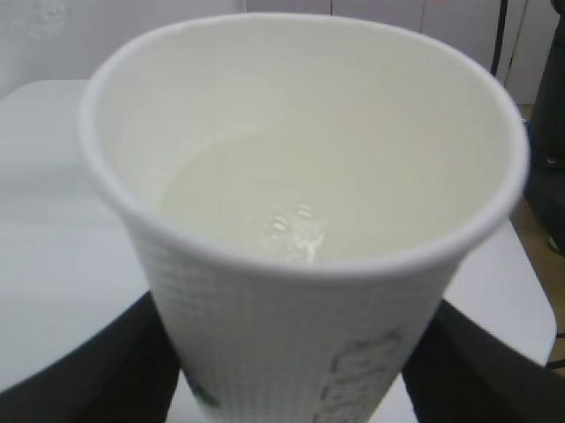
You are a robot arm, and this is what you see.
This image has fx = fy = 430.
Can you tell how far the paper cup at pixel [300, 290] is from the camera?
Answer: It's 5.5 cm away.
I want to know how far the paper cup at pixel [300, 290] is from the surface at [32, 166].
Answer: About 46.2 cm.
So which is further, the surface at [3, 50] or the surface at [45, 382]?
Answer: It's the surface at [3, 50].
I wonder if the surface at [534, 313] is further away from the camera than the surface at [147, 307]. (yes/no)
Answer: Yes.
Need depth of the surface at [232, 130] from the camera.
Answer: The depth is 12.5 cm.
Say whether the surface at [32, 166] sits closer to the lens than the surface at [446, 189] does. (yes/no)
Answer: No.
